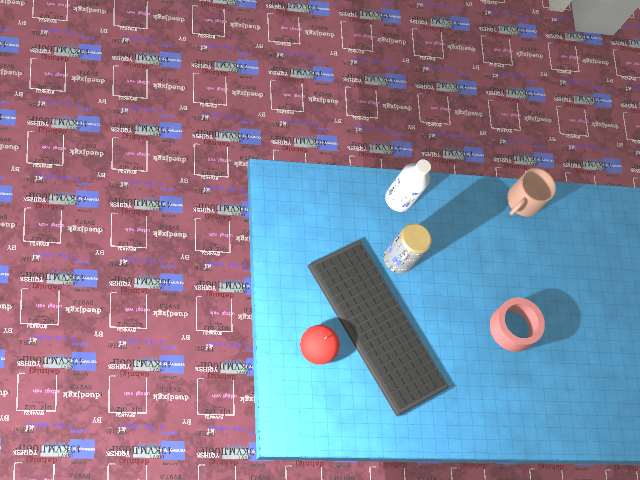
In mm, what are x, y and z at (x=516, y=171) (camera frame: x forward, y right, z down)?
(3918, 589, -205)

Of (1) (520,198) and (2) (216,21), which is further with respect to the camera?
(2) (216,21)

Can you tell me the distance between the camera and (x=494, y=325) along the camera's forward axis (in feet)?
8.98

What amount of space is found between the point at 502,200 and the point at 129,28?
1.39 m

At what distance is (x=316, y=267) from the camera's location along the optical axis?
2.69m

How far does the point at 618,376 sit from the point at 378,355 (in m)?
0.54

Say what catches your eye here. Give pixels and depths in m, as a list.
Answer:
- can (407, 248): 2.643 m

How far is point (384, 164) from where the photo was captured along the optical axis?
12.483 ft

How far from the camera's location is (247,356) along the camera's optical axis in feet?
11.36

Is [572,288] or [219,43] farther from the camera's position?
[219,43]

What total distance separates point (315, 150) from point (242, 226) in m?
0.34

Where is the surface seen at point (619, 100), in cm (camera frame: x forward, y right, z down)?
(412.5, 94.5, -44.0)

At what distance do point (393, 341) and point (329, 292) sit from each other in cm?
16.5

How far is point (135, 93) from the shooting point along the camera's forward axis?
3.68m

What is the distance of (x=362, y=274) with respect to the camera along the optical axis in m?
2.71

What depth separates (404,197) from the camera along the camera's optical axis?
9.015 feet

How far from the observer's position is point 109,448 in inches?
128.82
